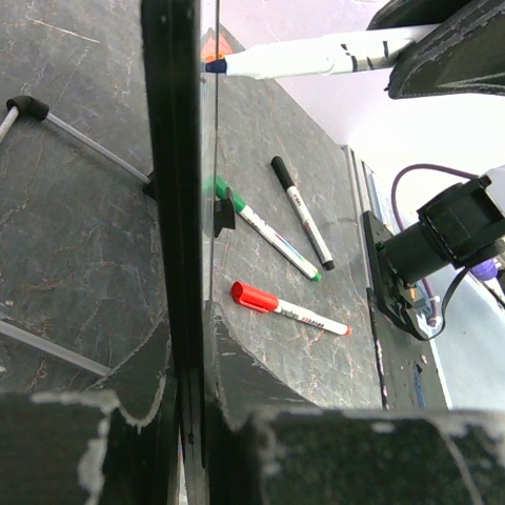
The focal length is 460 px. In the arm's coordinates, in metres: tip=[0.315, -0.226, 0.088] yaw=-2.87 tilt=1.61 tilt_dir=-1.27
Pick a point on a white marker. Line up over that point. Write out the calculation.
White marker: at (314, 273)
Where the gripper would land: (75, 401)
Error right in the image ~ 0.206 m
Error up in the image ~ 0.180 m
Image right, in the arm's axes = (cos(yaw), sin(yaw)) = (cos(-2.87), sin(-2.87)) = (-0.963, -0.268)
Image up, in the arm's axes = (-sin(yaw), cos(yaw)) = (0.268, -0.963)
Move = error right * image right + error up * image up = 0.206 * (-0.963, -0.268) + 0.180 * (0.268, -0.963) = (-0.150, -0.229) m
Goal = tip + move = (0.315, -0.226) + (-0.150, -0.229) = (0.165, -0.455) m
Length of the move = sqrt((-0.150)**2 + (-0.229)**2) = 0.274 m
Lined up before the move (within 0.02 m)? 0.274 >= 0.02, so no
